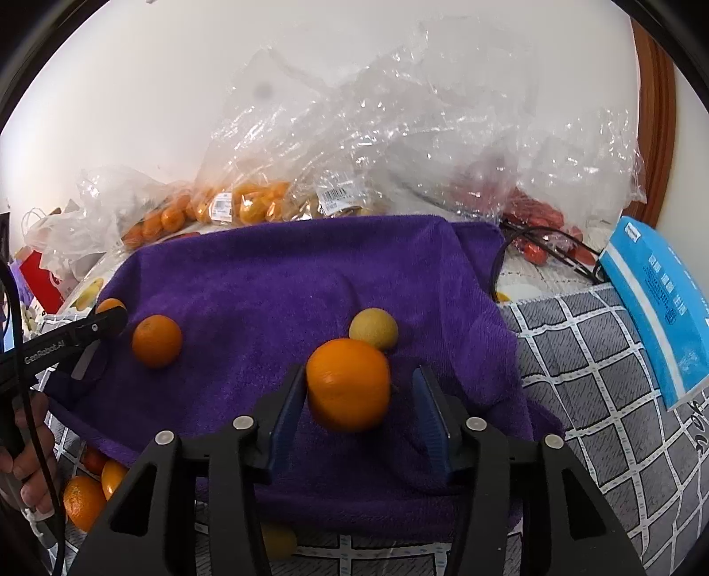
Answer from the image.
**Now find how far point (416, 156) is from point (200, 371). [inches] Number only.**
9.3

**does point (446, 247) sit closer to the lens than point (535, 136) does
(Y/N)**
Y

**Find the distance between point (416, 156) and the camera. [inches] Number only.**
8.2

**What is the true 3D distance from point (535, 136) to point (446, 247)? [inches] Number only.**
10.7

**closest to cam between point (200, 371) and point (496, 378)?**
point (496, 378)

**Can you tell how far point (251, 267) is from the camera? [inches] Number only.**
9.1

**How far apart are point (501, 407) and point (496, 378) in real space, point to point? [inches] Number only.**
0.5

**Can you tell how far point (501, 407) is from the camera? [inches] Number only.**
3.8

